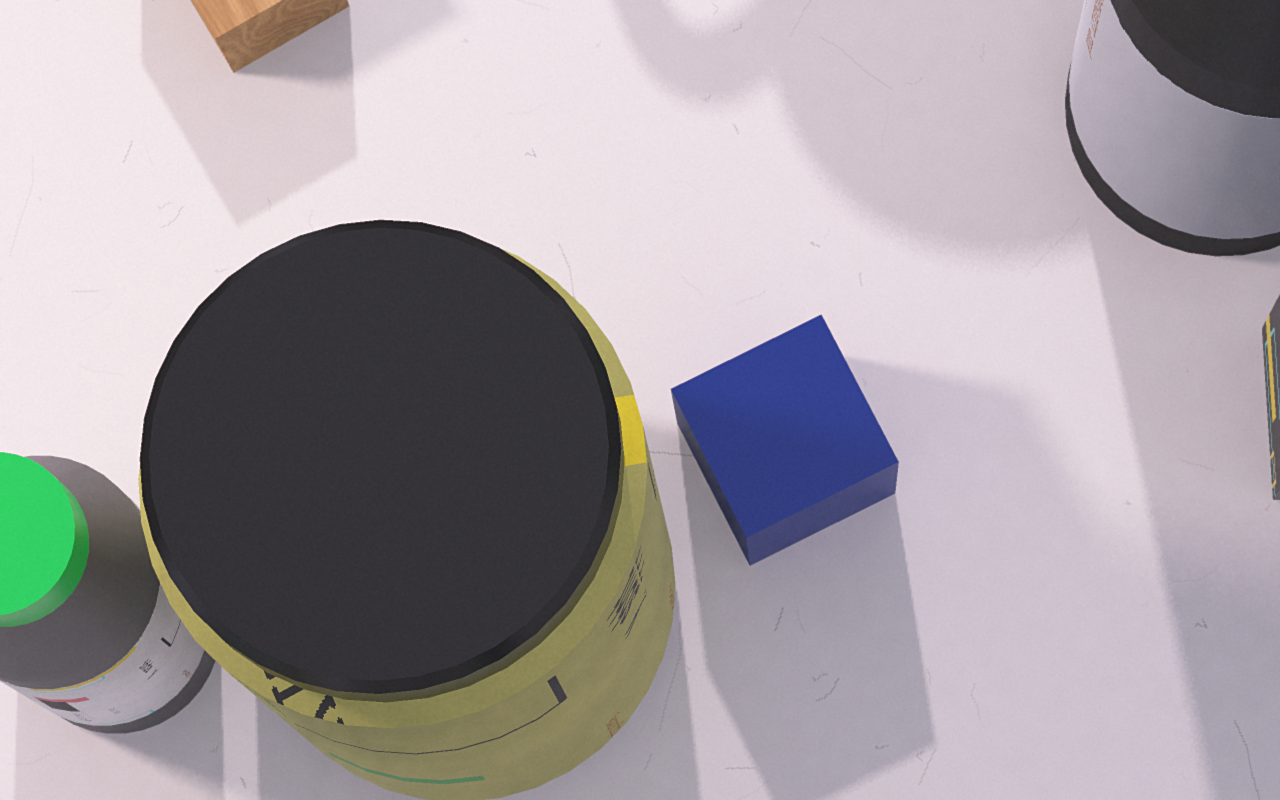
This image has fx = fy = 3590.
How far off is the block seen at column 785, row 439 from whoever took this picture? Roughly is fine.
73 cm

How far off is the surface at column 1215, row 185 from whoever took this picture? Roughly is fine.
71 cm

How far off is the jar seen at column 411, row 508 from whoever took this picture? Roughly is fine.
61 cm

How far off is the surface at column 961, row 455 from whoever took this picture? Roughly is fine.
76 cm

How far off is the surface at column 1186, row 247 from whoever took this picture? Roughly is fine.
76 cm

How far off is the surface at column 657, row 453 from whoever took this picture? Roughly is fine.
76 cm

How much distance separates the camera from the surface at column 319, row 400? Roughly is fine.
61 cm

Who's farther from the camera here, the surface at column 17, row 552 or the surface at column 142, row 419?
The surface at column 142, row 419

